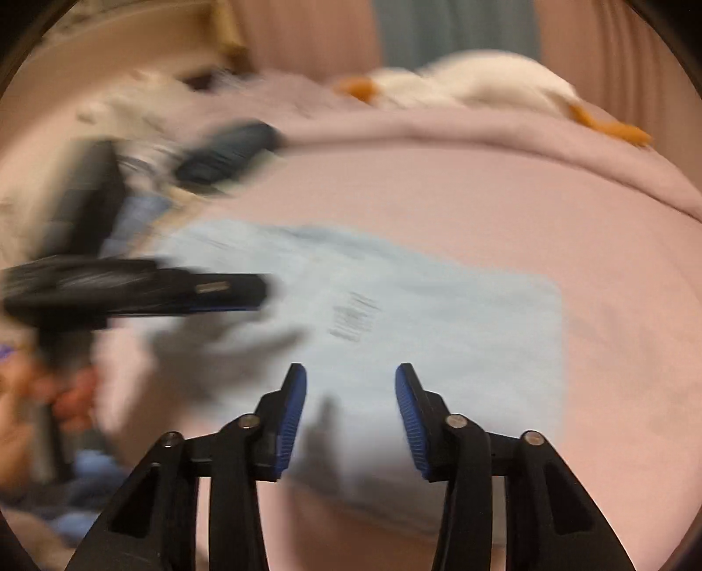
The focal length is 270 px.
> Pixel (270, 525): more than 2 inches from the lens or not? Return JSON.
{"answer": true}
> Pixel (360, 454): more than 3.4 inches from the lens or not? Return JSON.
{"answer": true}
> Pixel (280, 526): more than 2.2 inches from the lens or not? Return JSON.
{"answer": true}
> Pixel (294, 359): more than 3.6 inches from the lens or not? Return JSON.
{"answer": true}
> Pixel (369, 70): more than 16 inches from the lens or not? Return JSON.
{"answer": true}
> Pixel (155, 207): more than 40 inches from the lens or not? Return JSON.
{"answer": false}
